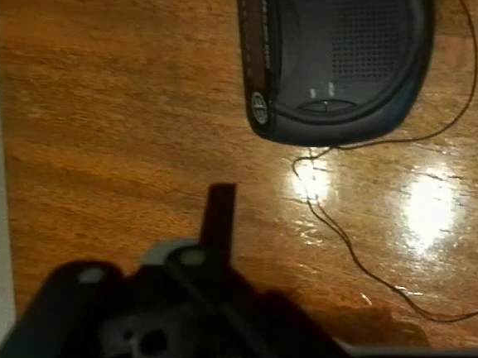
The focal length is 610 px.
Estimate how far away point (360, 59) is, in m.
0.315
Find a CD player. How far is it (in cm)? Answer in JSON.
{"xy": [337, 18], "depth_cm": 30.9}
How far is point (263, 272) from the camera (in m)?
0.427
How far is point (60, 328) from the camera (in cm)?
9.8
